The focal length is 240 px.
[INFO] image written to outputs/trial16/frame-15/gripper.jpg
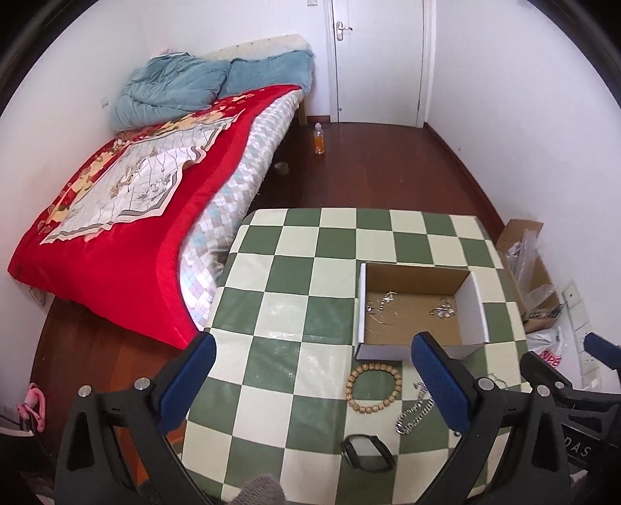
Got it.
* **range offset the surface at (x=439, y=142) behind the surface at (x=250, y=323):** 130.8 cm
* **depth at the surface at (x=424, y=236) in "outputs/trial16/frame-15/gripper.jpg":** 45.1 cm
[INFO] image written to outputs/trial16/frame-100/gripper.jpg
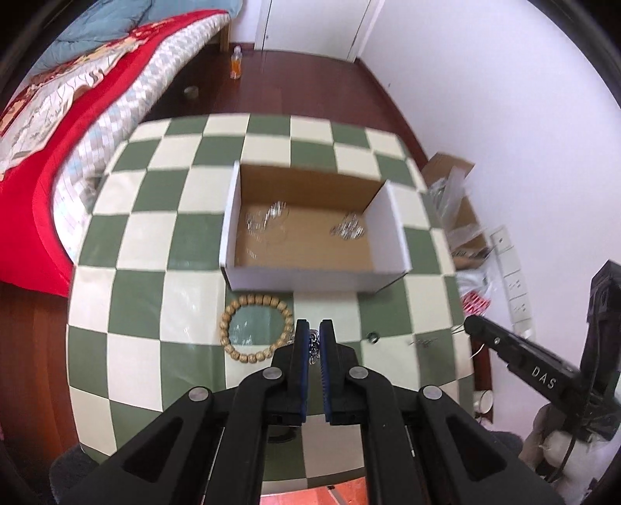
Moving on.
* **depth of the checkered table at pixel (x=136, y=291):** 21.9 cm
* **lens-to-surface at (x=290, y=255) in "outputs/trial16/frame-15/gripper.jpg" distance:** 44.2 cm
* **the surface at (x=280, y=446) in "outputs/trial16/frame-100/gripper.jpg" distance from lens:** 19.5 cm
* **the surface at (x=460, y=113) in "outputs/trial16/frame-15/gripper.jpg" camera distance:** 122.9 cm
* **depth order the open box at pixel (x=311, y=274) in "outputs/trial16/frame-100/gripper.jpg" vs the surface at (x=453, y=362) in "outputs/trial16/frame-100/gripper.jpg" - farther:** The surface at (x=453, y=362) in "outputs/trial16/frame-100/gripper.jpg"
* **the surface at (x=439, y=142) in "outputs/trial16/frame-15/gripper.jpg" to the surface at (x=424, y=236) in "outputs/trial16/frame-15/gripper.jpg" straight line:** 180.5 cm
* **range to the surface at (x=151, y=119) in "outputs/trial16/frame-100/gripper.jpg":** 87.2 cm
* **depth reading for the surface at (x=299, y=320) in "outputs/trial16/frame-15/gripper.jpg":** 36.1 cm
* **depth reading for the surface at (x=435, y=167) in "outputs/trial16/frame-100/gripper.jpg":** 75.5 cm
